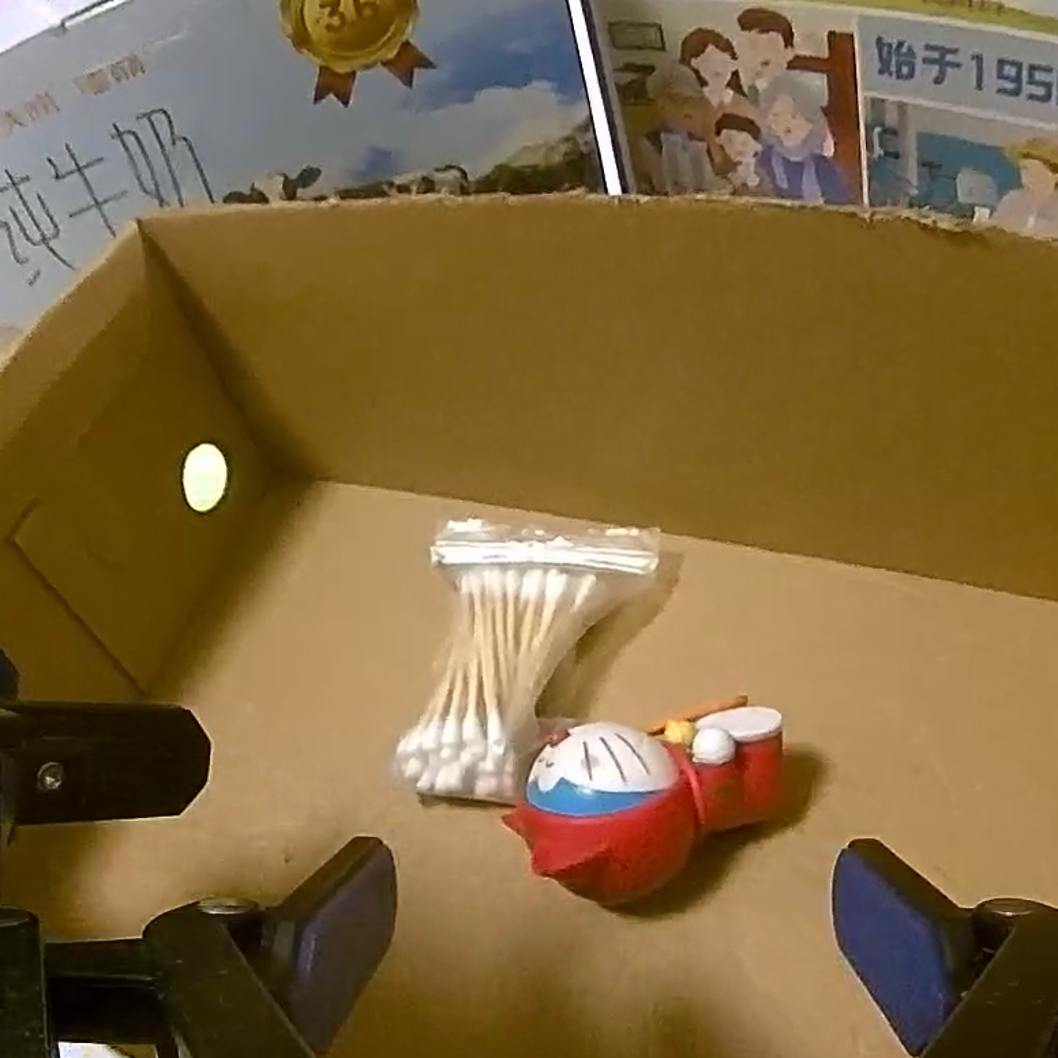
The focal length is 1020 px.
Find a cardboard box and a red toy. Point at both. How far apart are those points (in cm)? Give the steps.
Cardboard box: pixel (985, 499), depth ≈ 27.4 cm
Red toy: pixel (614, 813), depth ≈ 23.8 cm
Gap across the image ≈ 13.1 cm
Depth gap = 27.4 - 23.8 = 3.6 cm
Straight-line distance = √(gap across the image² + depth gap²) = √(13.1² + 3.6²) = 13.6 cm
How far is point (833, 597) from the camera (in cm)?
31.4
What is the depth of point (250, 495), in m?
0.384
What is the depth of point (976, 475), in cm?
26.7
